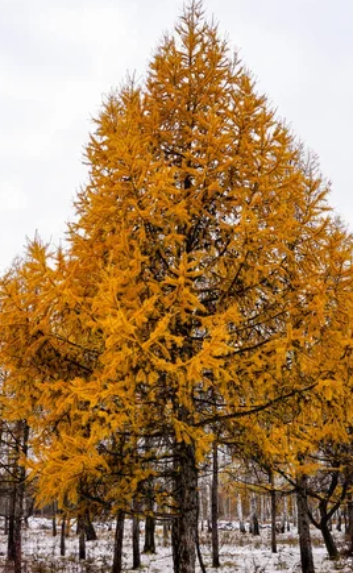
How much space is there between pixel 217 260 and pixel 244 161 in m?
1.39

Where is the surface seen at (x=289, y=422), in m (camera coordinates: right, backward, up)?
(1.72, -6.37, -2.07)

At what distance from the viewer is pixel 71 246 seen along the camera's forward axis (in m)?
6.03

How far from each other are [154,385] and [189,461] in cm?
125

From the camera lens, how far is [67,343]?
5.57m

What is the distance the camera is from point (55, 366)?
5644mm

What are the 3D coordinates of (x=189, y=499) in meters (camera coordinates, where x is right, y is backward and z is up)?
(0.17, -5.51, -2.85)

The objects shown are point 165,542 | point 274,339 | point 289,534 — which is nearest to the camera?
point 274,339

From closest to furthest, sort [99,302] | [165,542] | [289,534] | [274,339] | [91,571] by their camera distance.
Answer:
[99,302] → [274,339] → [91,571] → [165,542] → [289,534]

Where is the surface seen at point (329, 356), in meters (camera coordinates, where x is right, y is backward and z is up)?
(1.91, -5.27, -0.87)

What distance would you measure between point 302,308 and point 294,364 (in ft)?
2.64

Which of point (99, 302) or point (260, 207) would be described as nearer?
point (99, 302)

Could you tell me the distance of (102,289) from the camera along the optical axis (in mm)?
4563

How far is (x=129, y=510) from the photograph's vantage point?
206 inches

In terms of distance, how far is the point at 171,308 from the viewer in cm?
492

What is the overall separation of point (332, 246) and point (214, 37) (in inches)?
147

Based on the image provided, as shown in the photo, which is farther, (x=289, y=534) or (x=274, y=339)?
(x=289, y=534)

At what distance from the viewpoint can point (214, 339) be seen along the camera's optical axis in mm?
4161

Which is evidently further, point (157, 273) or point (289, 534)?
point (289, 534)

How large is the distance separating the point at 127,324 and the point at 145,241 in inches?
65.4

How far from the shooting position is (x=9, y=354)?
5.48 m

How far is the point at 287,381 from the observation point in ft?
18.6

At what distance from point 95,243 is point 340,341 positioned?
3334 millimetres
